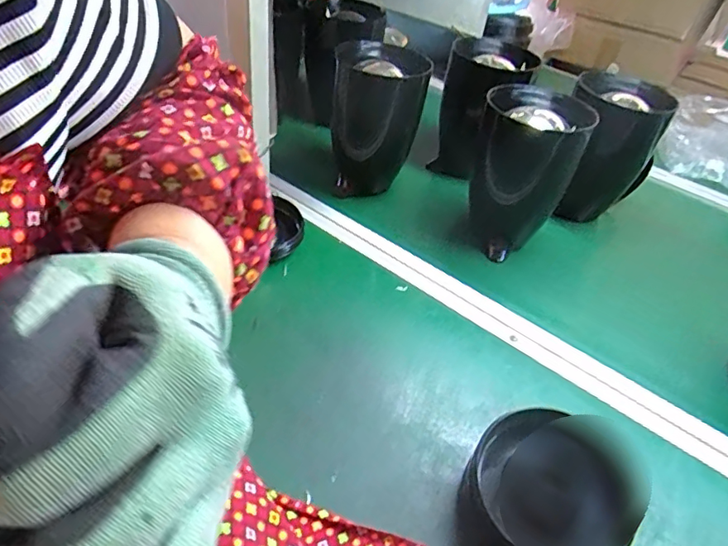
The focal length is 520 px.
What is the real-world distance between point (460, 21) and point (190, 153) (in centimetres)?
90.8

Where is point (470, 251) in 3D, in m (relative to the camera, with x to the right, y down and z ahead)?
(0.142, -0.028, 0.693)

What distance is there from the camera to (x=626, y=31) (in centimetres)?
159.0

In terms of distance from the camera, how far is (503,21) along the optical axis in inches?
42.81

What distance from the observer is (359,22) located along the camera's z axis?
80.8 cm

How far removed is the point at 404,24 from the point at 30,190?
1032mm

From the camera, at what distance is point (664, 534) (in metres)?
0.426

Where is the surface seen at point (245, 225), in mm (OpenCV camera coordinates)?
(-61, -24, 264)

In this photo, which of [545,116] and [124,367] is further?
[545,116]

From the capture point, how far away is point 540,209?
2.349ft

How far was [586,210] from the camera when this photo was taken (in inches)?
31.39

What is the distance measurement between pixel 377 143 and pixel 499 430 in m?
0.413

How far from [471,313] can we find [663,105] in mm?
369

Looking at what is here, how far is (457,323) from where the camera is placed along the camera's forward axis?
0.591m

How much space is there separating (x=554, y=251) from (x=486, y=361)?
25.8 centimetres

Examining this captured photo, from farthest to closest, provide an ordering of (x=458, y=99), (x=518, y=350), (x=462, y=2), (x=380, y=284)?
(x=462, y=2), (x=458, y=99), (x=380, y=284), (x=518, y=350)

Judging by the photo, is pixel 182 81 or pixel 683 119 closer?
pixel 182 81

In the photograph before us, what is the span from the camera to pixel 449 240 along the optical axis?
71.3cm

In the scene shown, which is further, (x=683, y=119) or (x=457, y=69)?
(x=683, y=119)

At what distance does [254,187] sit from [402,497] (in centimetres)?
30.1

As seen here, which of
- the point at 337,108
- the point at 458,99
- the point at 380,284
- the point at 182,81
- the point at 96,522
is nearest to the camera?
the point at 96,522

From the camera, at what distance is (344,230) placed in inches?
27.09

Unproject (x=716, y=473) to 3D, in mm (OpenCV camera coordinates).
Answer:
(327, 186, 480)
